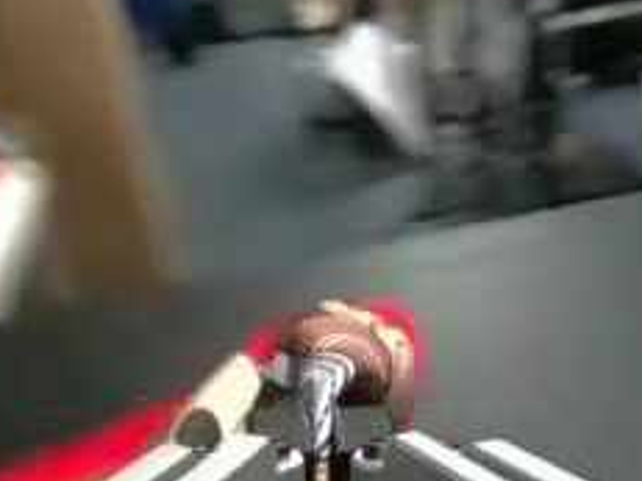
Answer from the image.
dist the spot at (56, 474) to the spot at (193, 51) (m) ... 5.87
the spot at (193, 51) vs the spot at (56, 474) depth delta (m) ... 5.65
camera range to the spot at (223, 48) (m) ... 6.03
distance the spot at (223, 48) to the spot at (326, 184) (m) ... 3.05
deeper object, the spot at (326, 184) vs the spot at (198, 371) ... spot at (326, 184)
viewer distance to the spot at (515, 385) (m) ... 0.47
